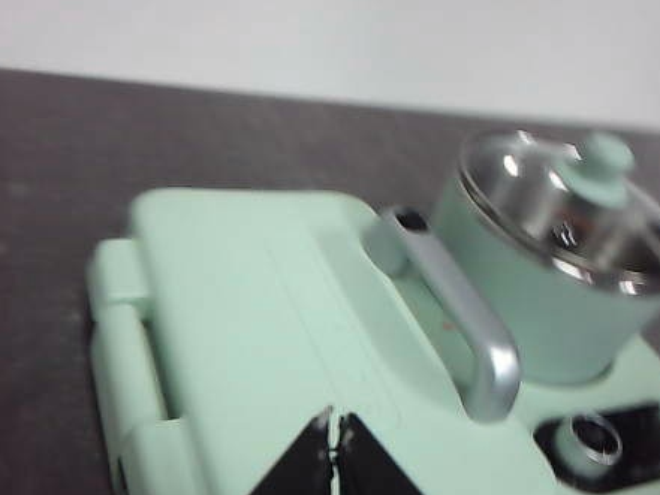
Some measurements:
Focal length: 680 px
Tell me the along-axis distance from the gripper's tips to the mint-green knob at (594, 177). Estimated 0.299 m.
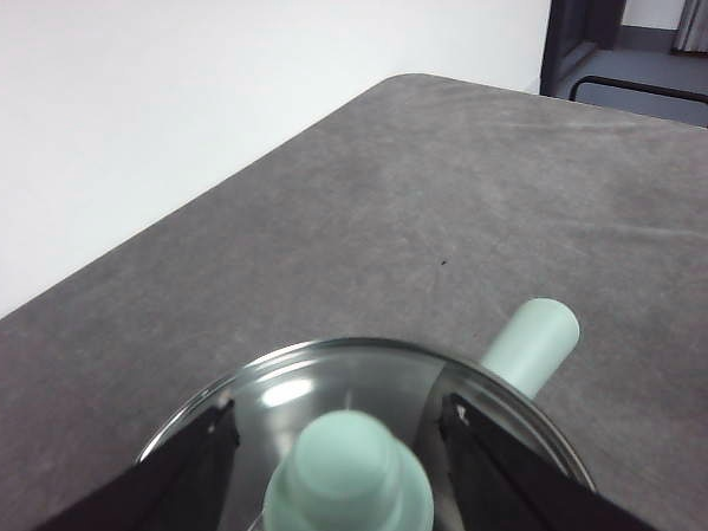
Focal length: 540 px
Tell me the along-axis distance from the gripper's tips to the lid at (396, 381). Estimated 0.088 m.
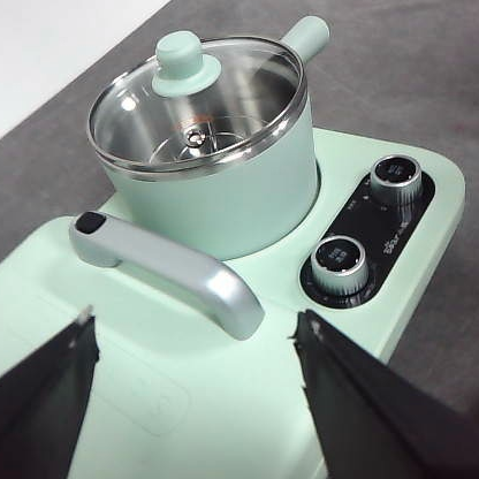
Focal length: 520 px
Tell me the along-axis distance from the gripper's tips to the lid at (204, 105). Estimated 0.273 m.
